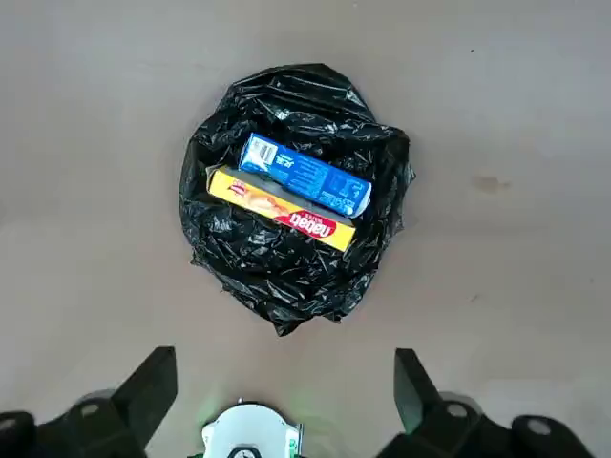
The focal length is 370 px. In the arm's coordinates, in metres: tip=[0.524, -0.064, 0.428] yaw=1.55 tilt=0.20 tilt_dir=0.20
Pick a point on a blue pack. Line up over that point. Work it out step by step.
Blue pack: at (304, 175)
Where the gripper would land: (293, 185)
Offset right in the image ≈ 0.015 m
Offset up in the image ≈ 0.014 m
Image right, in the arm's axes = (cos(yaw), sin(yaw)) = (cos(1.55), sin(1.55)) = (0.021, 1.000)
Image up, in the arm's axes = (-sin(yaw), cos(yaw)) = (-1.000, 0.021)
Move = offset right × image right + offset up × image up = 0.015 × (0.021, 1.000) + 0.014 × (-1.000, 0.021) = (-0.014, 0.015) m
Target = tip + move = (0.524, -0.064) + (-0.014, 0.015) = (0.510, -0.049) m
Length of the move = √((-0.014)² + 0.015²) = 0.021 m
Lined up to begin with (within 0.02 m)? 0.021 ≥ 0.02, so no
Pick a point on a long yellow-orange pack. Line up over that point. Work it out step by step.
Long yellow-orange pack: at (282, 211)
Where the gripper would land: (293, 185)
Offset right in the image ≈ -0.014 m
Offset up in the image ≈ -0.027 m
Image right, in the arm's axes = (cos(yaw), sin(yaw)) = (cos(1.55), sin(1.55)) = (0.021, 1.000)
Image up, in the arm's axes = (-sin(yaw), cos(yaw)) = (-1.000, 0.021)
Move = offset right × image right + offset up × image up = -0.014 × (0.021, 1.000) + (-0.027) × (-1.000, 0.021) = (0.027, -0.015) m
Target = tip + move = (0.524, -0.064) + (0.027, -0.015) = (0.551, -0.079) m
Length of the move = √(0.027² + (-0.015)²) = 0.031 m
Lined up to begin with (within 0.02 m)? 0.031 ≥ 0.02, so no
